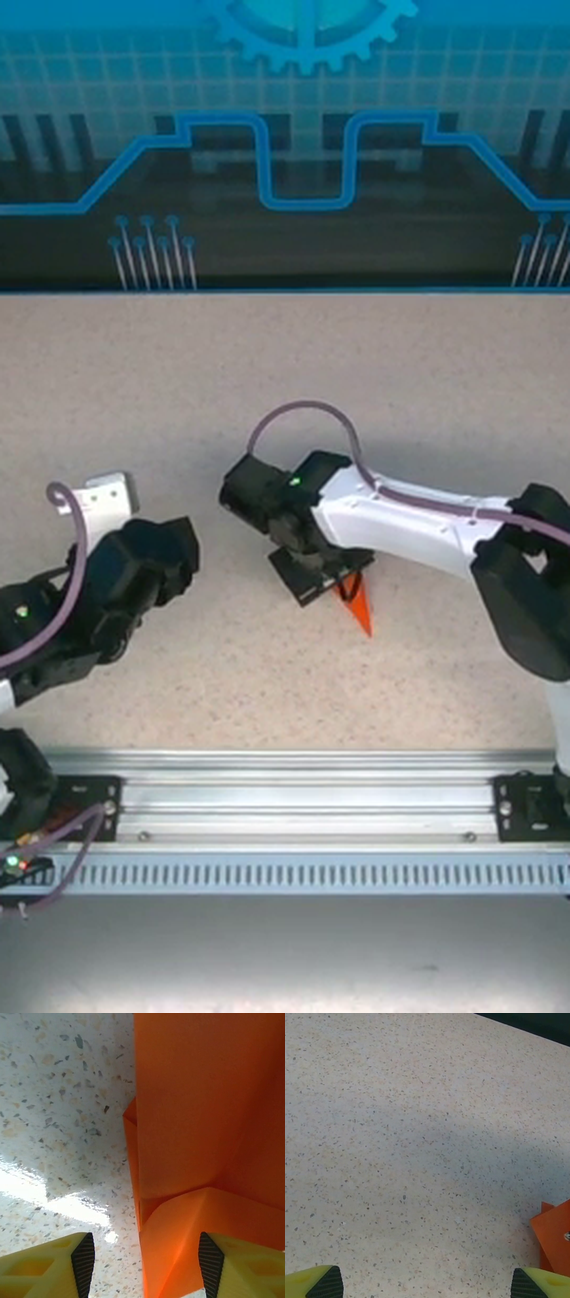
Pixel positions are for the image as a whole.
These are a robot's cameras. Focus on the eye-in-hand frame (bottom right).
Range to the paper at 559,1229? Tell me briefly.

About 29.9 cm.

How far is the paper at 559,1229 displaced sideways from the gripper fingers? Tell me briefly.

My estimate is 14.7 cm to the right.

